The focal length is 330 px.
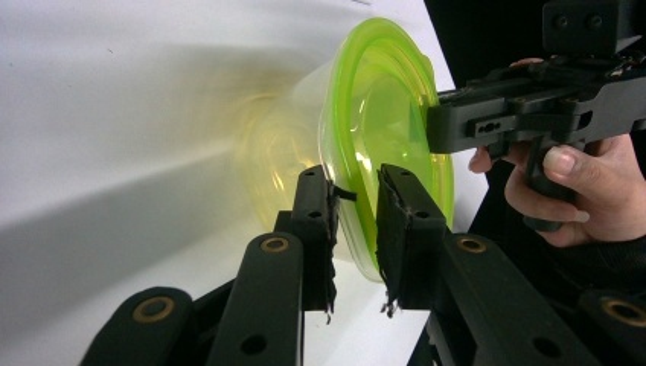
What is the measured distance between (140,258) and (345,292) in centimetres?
10.8

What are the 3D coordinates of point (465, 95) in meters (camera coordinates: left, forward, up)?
(-0.078, 0.181, 0.048)

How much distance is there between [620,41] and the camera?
0.18 m

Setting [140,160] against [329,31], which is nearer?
[140,160]

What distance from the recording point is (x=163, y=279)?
0.11m

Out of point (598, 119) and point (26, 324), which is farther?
point (598, 119)

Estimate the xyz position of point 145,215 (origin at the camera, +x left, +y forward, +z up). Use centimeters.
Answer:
(6.0, 11.1, -1.1)

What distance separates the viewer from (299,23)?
0.686 ft

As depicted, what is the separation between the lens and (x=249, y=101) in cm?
16.0

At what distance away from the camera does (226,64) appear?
15.5cm

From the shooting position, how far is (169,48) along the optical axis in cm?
13.4

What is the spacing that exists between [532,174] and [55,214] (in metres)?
0.22

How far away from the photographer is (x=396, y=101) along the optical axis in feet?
0.51

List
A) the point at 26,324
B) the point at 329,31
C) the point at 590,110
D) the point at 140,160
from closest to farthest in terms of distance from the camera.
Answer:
1. the point at 26,324
2. the point at 140,160
3. the point at 590,110
4. the point at 329,31

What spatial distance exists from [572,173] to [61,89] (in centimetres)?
23.3

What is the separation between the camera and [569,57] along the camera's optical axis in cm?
20.0

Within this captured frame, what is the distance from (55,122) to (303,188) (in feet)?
0.25
